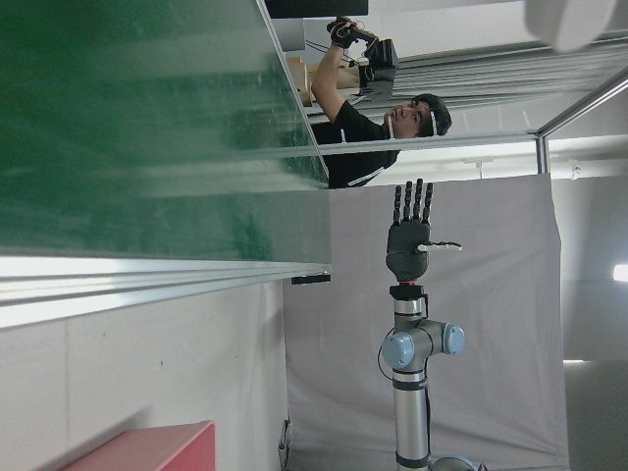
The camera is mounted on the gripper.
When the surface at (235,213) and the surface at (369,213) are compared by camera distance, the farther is the surface at (369,213).
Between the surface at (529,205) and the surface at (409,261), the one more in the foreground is the surface at (409,261).
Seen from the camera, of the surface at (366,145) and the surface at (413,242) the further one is the surface at (366,145).
